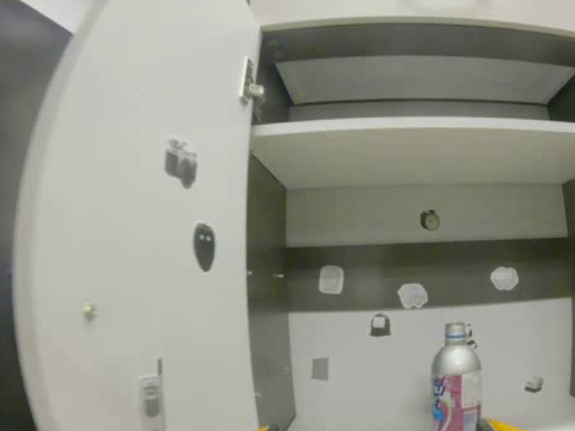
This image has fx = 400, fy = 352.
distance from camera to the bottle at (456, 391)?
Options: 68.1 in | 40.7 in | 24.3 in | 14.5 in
14.5 in
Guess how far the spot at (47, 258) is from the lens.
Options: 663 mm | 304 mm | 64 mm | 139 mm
139 mm
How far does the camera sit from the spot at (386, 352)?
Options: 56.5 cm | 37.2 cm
56.5 cm
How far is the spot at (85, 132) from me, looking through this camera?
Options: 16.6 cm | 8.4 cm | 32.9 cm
16.6 cm
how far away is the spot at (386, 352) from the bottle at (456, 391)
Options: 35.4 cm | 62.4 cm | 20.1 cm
20.1 cm
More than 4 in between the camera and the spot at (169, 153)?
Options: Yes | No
Yes
